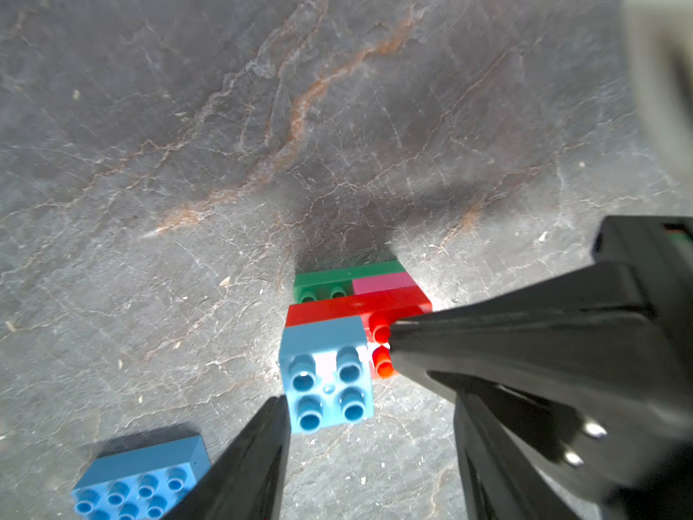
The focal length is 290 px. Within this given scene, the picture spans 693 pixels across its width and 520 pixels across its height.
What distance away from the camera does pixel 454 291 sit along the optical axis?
0.189m

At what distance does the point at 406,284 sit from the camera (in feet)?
0.481

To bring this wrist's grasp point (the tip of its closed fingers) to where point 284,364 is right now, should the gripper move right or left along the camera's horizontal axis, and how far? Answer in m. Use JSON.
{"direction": "left", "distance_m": 0.028}

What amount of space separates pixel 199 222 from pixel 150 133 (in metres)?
0.044

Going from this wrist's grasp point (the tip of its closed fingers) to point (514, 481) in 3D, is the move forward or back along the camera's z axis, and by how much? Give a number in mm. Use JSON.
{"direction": "back", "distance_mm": 36}

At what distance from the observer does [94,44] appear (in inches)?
5.37

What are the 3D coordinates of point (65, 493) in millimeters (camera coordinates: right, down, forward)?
(-179, 140, 203)

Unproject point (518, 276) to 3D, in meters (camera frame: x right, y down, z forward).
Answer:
(0.118, 0.010, 0.191)

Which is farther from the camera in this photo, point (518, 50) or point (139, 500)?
point (139, 500)

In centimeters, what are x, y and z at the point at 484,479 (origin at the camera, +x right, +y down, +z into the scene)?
(3.5, 5.2, 7.2)

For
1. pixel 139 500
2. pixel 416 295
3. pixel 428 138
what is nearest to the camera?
pixel 416 295

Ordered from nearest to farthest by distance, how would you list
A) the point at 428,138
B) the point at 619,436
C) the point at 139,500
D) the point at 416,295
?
the point at 619,436 < the point at 416,295 < the point at 428,138 < the point at 139,500

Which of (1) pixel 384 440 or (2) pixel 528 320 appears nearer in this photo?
(2) pixel 528 320

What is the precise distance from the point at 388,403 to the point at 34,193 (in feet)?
0.747

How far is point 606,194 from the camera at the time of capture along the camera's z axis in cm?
18.0

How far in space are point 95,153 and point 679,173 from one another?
350mm

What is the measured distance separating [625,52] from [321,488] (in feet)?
1.104

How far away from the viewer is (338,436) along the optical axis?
0.696 feet

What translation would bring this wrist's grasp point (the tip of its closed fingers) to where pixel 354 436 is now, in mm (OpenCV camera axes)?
(0, 71, 117)

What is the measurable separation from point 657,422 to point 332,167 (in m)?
0.150

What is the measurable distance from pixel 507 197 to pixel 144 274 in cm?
21.5

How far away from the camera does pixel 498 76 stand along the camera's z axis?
0.154 metres

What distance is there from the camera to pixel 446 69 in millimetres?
151

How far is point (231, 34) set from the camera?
0.139 m

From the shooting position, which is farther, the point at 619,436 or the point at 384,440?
the point at 384,440

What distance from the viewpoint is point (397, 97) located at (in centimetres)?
15.3

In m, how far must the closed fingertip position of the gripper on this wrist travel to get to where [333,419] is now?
0.020
